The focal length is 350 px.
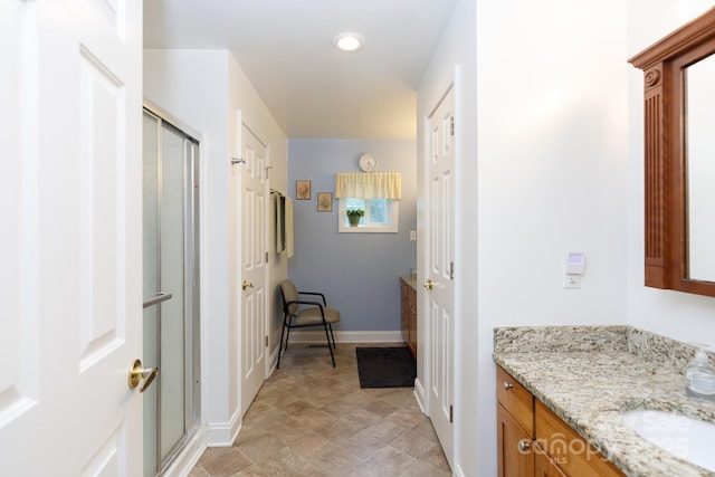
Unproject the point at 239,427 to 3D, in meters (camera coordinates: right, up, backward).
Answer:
(-0.77, -1.24, -2.27)

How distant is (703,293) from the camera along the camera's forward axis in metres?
1.06

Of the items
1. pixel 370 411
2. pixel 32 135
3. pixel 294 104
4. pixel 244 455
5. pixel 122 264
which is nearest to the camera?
pixel 32 135

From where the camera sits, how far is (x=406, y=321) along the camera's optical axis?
3844 millimetres

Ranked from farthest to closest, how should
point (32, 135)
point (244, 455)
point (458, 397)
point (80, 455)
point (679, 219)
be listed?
point (244, 455) > point (458, 397) > point (679, 219) > point (80, 455) > point (32, 135)

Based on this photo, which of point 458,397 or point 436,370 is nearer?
point 458,397

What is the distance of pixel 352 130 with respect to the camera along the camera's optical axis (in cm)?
378

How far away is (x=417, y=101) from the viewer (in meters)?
2.78

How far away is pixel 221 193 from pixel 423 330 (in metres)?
1.64

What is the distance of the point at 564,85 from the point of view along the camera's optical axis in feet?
4.55

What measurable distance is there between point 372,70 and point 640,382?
2.22 meters

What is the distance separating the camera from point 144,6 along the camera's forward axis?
5.71ft

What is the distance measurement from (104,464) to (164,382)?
109 cm

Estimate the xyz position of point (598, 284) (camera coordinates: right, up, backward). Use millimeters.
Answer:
(980, -187, -1410)

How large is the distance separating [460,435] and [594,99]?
159 centimetres

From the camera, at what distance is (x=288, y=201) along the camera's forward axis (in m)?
3.68

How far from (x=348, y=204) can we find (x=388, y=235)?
61 centimetres

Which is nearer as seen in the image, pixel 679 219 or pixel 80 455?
pixel 80 455

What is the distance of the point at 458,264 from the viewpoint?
1.65 meters

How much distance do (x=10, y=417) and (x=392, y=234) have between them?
12.6ft

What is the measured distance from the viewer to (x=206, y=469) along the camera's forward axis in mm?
1878

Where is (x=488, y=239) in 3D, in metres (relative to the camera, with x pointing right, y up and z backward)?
(0.53, 0.00, -1.39)
